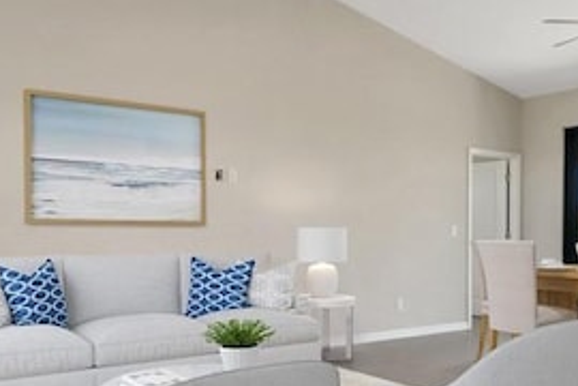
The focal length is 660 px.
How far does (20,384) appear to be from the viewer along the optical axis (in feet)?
12.5

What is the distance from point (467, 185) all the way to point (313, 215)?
2.05 metres

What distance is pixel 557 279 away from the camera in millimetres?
4631

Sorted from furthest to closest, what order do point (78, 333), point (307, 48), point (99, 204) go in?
point (307, 48), point (99, 204), point (78, 333)

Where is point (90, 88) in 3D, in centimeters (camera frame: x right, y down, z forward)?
(-142, -74, 531)

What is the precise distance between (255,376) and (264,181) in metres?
4.61

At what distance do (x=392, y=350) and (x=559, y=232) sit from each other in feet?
8.98

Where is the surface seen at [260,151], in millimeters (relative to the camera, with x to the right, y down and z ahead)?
(-220, -342, 5966)

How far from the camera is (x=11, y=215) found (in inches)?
197

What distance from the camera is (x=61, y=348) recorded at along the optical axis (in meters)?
3.95

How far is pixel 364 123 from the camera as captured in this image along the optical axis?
258 inches

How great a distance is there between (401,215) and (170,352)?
3.21 metres

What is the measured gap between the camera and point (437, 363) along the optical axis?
16.9 ft

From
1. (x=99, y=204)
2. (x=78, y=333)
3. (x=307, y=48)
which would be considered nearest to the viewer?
(x=78, y=333)

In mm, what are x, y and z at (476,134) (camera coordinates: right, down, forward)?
(2129, -658, 7341)

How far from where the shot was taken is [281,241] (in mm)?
6011

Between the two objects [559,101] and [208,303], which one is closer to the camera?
[208,303]

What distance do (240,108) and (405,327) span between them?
2.72 metres

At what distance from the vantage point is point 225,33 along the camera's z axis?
5.87m

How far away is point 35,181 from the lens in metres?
5.10

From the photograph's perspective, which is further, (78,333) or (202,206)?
(202,206)

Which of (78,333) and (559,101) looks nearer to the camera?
(78,333)

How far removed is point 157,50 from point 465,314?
13.7 feet
